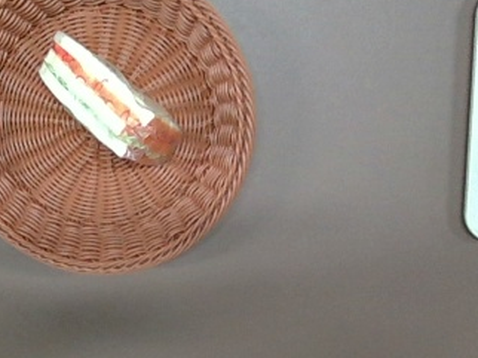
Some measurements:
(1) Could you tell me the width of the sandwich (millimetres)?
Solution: For the sandwich, the width is 54 millimetres.
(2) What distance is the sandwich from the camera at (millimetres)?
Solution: The distance between the lens and the sandwich is 485 millimetres.
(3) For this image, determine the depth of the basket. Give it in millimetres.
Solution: The camera is separated from the basket by 591 millimetres.
